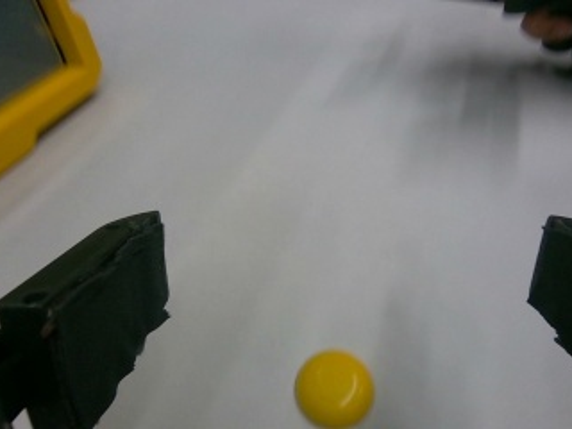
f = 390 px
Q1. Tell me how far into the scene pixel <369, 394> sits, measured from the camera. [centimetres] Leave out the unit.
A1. 14.3

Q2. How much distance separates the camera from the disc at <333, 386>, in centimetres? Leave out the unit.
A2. 14.3

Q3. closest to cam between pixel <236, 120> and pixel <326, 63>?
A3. pixel <236, 120>

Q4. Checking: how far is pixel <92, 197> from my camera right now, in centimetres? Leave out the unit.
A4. 22.3

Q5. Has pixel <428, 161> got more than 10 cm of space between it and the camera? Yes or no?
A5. yes

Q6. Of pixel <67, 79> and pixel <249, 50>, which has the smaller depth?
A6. pixel <67, 79>

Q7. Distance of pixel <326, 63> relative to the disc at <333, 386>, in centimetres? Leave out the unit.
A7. 26.1

